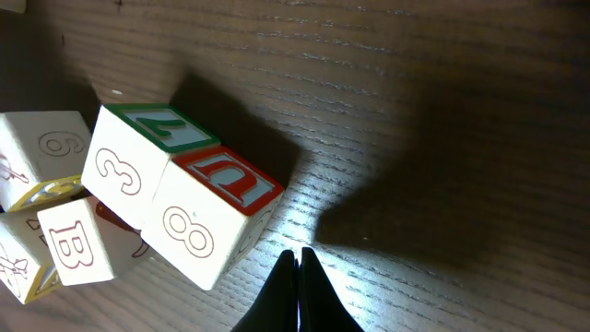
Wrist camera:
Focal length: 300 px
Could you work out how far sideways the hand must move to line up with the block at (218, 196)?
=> Maybe 0.8 in to the left.
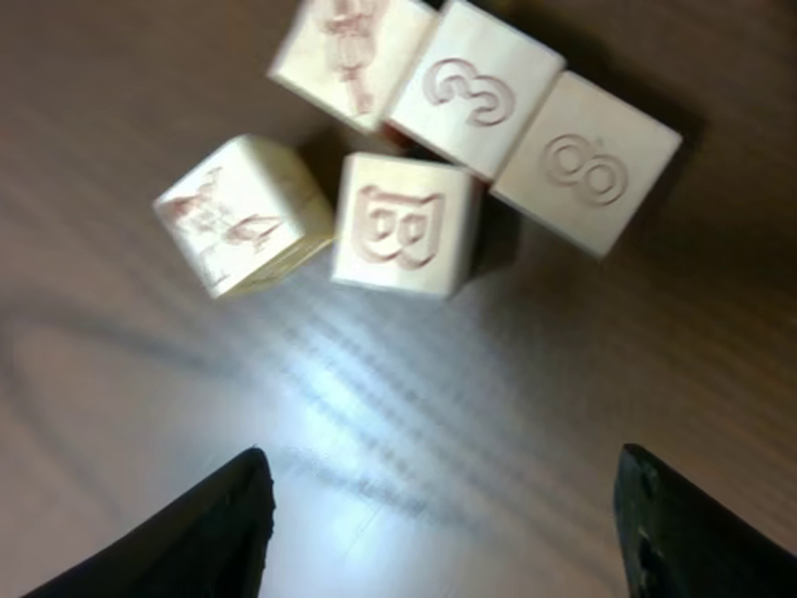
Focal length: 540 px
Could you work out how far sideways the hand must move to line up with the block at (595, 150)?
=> Maybe 1.4 in to the right.
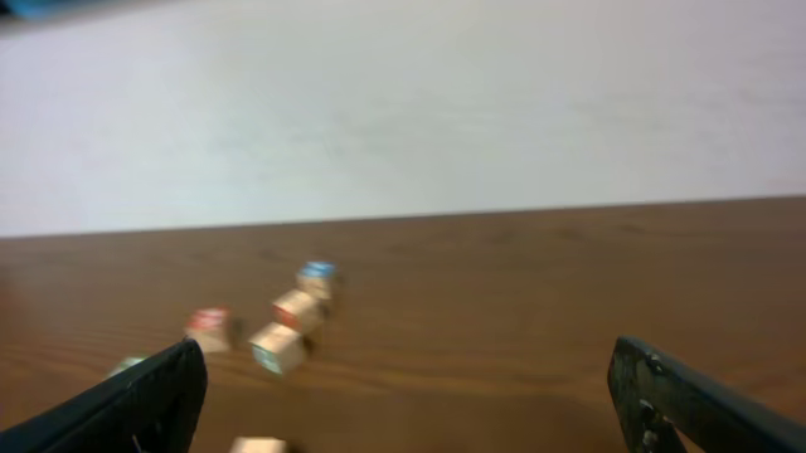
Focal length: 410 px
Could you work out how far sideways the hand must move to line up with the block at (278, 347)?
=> Maybe 4.2 in to the left.
